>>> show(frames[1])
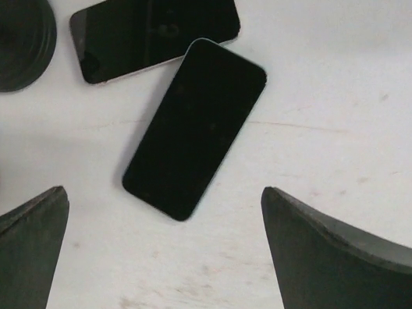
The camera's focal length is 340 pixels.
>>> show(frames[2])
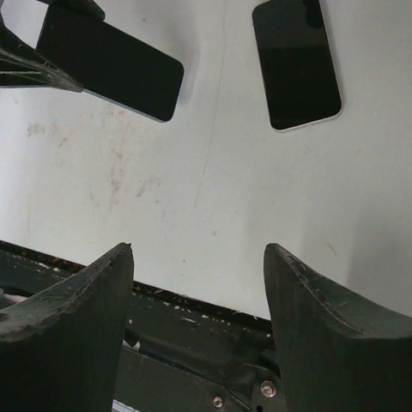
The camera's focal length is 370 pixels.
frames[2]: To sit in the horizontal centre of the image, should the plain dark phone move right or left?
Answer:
Left
